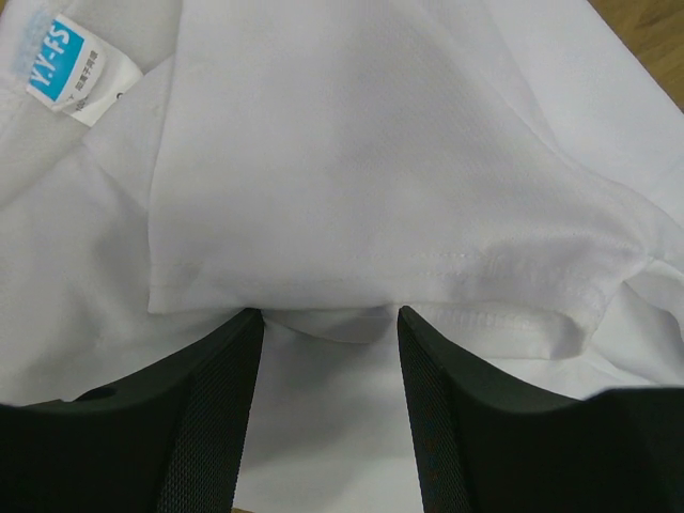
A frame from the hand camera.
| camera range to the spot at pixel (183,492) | 78 millimeters |
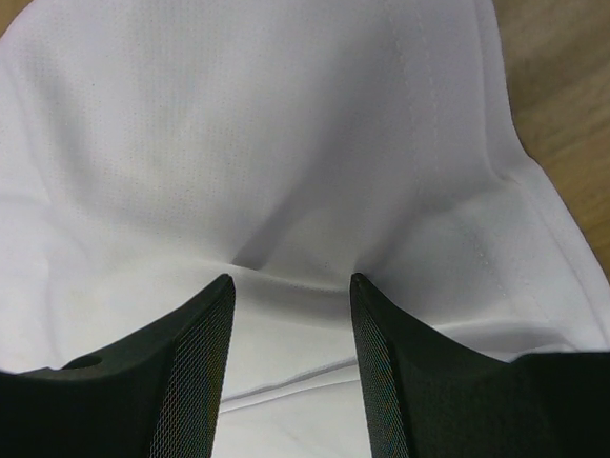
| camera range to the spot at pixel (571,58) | 95 millimeters |
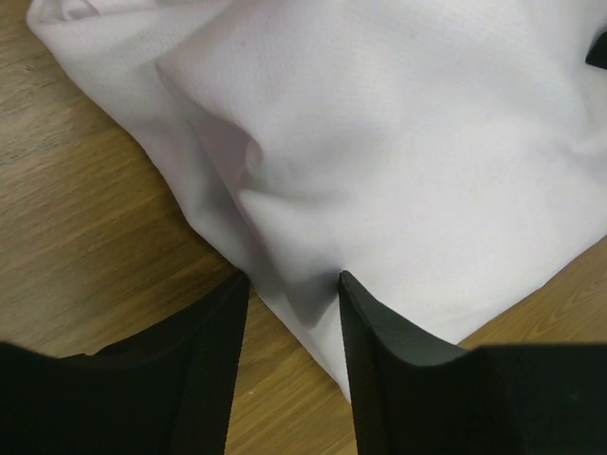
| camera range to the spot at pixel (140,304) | 137 millimeters |
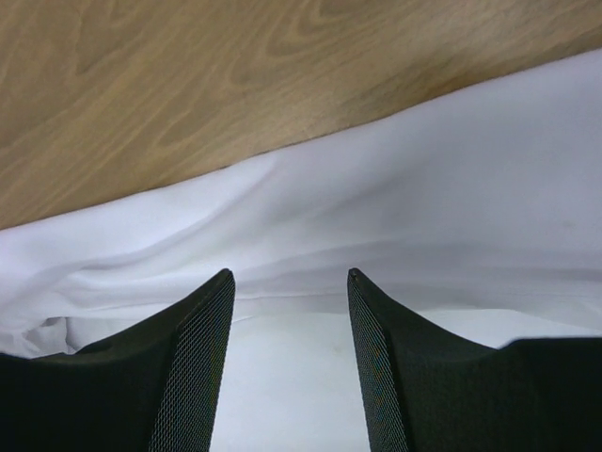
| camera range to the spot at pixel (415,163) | 158 millimeters |
